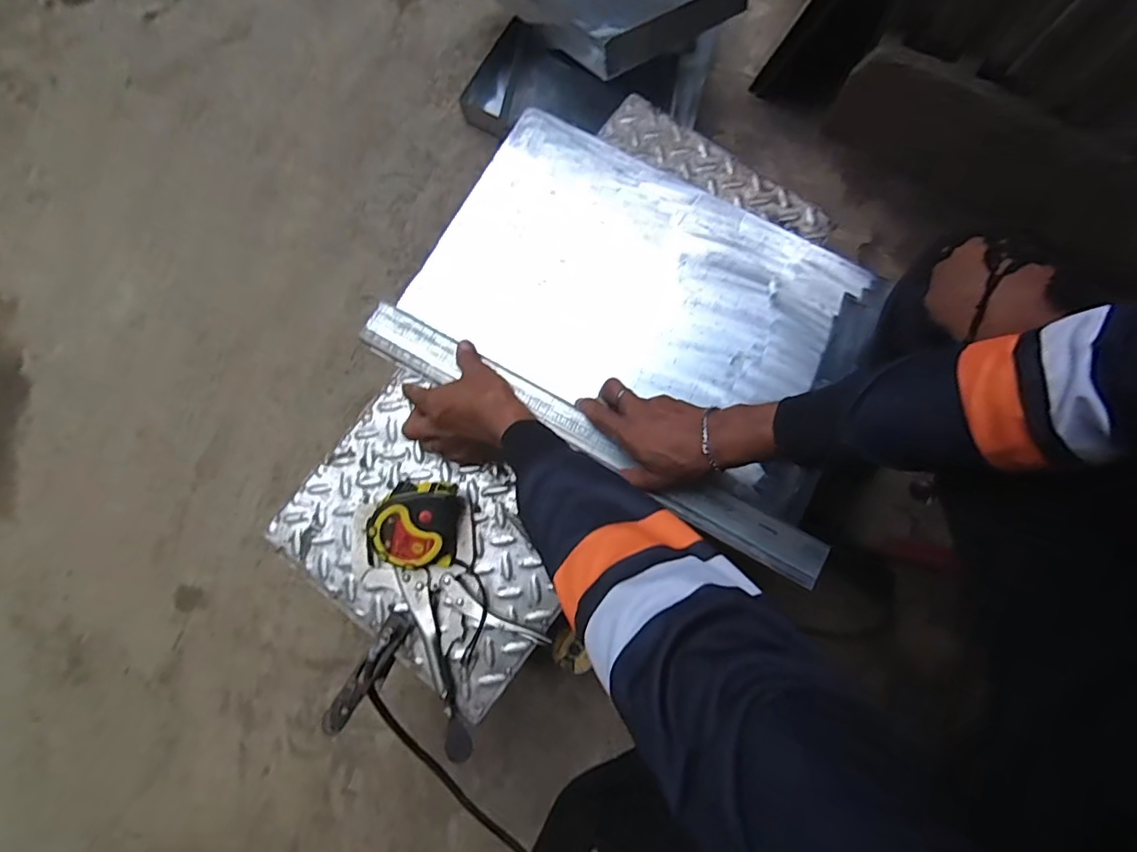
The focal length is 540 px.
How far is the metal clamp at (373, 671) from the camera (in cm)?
54.8
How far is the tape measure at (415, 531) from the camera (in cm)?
52.5
